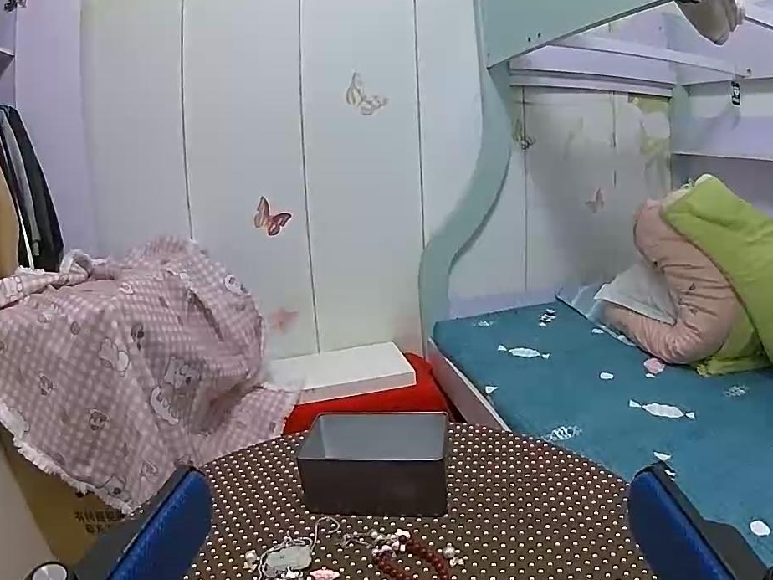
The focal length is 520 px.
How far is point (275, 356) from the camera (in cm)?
178.1
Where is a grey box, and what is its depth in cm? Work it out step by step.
Position in the image: (372, 463)
Endpoints: (297, 464), (446, 464)
Span in the image = 446 − 297 = 149 px
True span ≈ 14.3 cm
Depth = focal length × true span / span in the image = 520 × 14.3 / 149 = 49.9 cm
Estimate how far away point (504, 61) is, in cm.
151.9
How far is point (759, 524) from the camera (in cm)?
72.5
